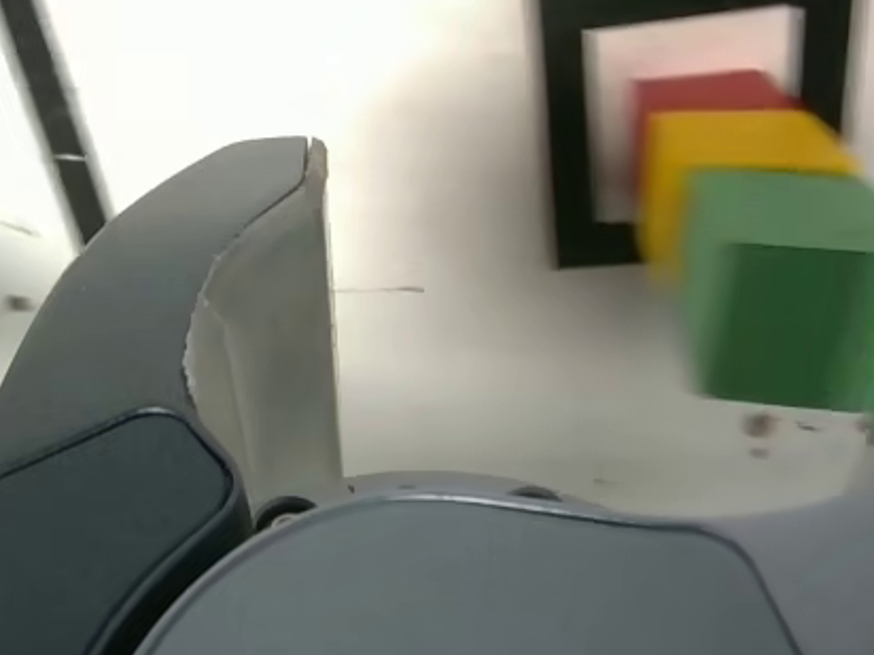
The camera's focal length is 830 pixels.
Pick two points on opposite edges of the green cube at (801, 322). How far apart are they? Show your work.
Actual size ≈ 5.4 cm
Endpoints: (795, 406), (813, 174)
Apparent size = √((813 - 795)² + (406 - 174)²) = 233 px
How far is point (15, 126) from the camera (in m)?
0.33
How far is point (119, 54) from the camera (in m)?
0.30
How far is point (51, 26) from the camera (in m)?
0.30
